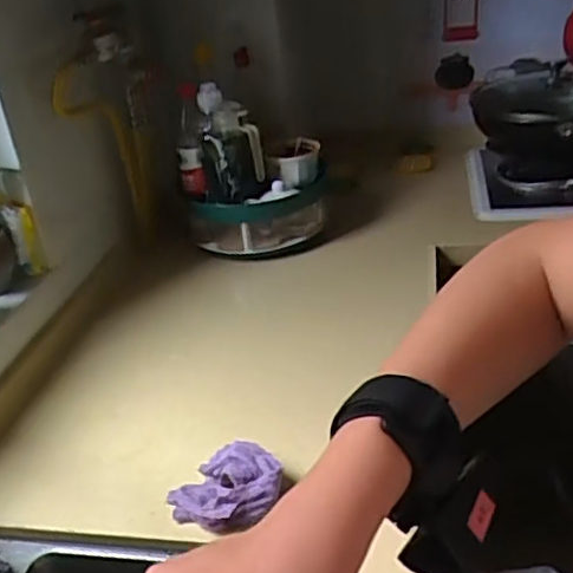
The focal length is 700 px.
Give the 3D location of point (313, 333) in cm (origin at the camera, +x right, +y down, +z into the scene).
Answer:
(5.1, 9.0, 133.5)

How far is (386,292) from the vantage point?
1.353 metres

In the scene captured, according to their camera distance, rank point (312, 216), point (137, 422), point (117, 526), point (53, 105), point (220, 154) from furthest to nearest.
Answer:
point (312, 216) > point (220, 154) > point (53, 105) > point (137, 422) > point (117, 526)

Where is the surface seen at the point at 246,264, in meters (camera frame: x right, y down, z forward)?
(-0.077, -0.042, 1.339)

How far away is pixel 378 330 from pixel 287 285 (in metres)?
0.194

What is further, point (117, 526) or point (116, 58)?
point (116, 58)

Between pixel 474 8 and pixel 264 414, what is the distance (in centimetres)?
151.7

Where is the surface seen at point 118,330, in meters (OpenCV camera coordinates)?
(-0.296, 0.077, 1.228)

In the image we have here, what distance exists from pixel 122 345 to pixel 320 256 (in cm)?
42.3

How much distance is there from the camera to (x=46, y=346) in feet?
3.897

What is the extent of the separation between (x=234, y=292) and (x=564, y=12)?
164.7 centimetres

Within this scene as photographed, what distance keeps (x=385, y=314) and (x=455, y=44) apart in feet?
3.215

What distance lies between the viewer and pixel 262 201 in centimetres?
133.8

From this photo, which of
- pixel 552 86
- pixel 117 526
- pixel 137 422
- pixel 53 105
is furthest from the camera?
pixel 552 86

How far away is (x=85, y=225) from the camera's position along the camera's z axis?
1294 millimetres

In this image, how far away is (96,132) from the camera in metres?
1.212

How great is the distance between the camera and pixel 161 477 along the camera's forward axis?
0.840m

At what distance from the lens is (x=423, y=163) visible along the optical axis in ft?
5.941

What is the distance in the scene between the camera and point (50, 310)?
1157mm

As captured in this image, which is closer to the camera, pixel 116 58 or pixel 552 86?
pixel 116 58

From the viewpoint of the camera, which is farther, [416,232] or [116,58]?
[416,232]

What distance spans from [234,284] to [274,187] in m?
0.205

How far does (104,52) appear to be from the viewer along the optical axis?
1222mm
